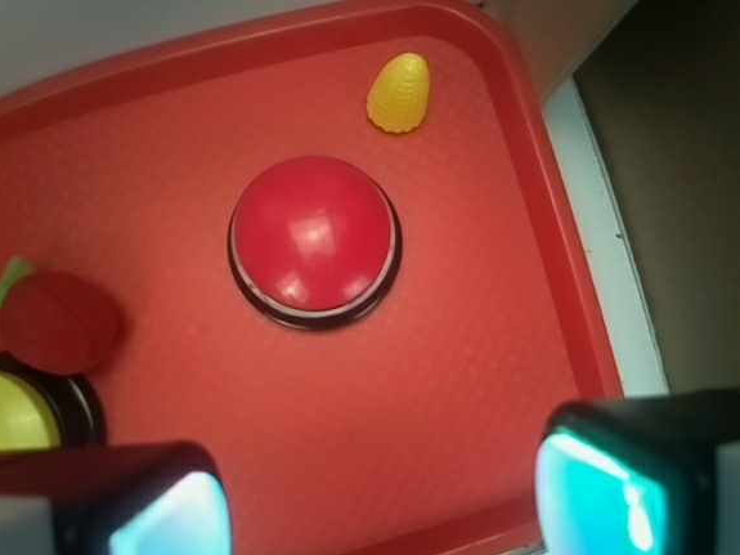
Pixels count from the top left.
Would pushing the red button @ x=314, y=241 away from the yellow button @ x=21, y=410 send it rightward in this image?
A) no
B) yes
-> B
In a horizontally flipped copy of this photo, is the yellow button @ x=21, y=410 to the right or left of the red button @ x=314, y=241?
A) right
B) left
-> A
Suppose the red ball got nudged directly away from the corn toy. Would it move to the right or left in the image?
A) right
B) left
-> B
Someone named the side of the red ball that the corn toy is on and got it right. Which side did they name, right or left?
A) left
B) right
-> B
